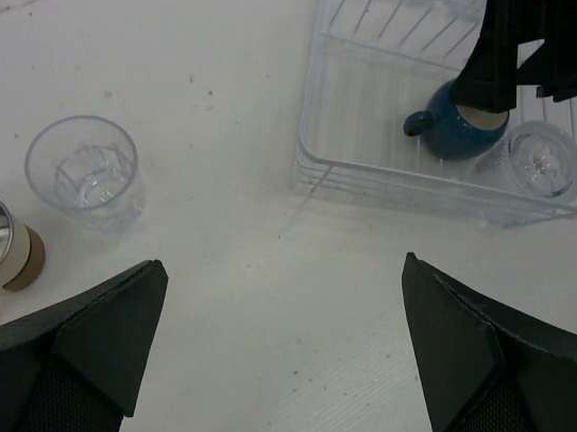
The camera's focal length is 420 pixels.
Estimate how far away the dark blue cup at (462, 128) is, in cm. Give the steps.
Physical size ≈ 7.9 cm
Endpoints: (426, 108), (492, 146)
Size in the image = √((492 - 426)² + (146 - 108)²) = 76 px
Distance from the camera = focal length × physical size / size in the image = 420 × 7.9 / 76 = 43.7 cm
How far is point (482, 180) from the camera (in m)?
0.465
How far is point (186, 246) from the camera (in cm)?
40.9
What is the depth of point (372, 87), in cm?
50.7
